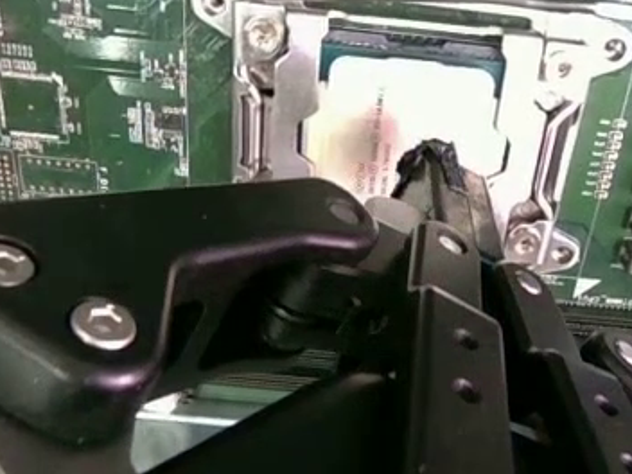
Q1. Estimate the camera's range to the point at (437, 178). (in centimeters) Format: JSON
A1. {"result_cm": 15.1}

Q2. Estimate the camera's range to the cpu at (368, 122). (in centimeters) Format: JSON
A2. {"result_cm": 17.0}

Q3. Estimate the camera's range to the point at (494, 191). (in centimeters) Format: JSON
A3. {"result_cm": 17.6}

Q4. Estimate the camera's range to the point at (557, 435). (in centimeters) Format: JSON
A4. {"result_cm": 9.0}

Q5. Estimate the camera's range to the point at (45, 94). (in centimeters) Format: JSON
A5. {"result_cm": 18.4}

